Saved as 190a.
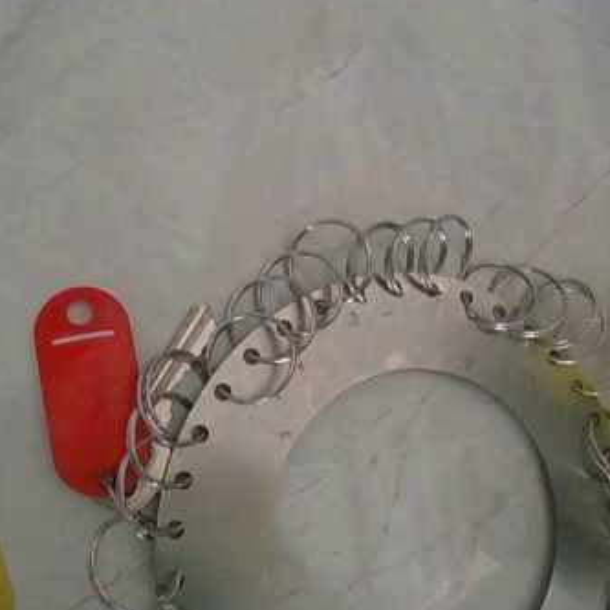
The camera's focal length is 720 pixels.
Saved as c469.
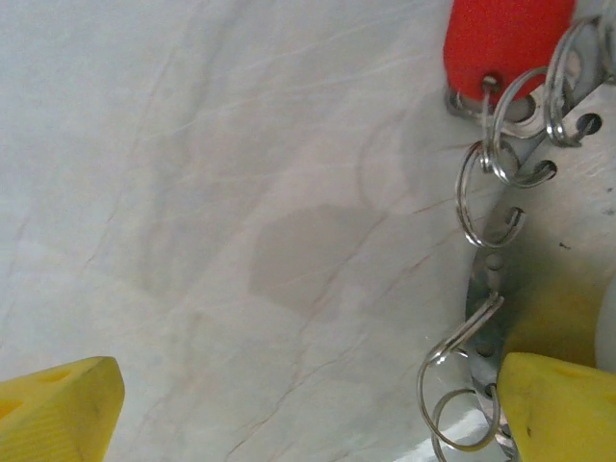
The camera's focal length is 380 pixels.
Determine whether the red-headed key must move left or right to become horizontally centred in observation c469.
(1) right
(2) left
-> 2
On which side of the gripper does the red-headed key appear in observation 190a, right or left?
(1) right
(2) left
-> 2
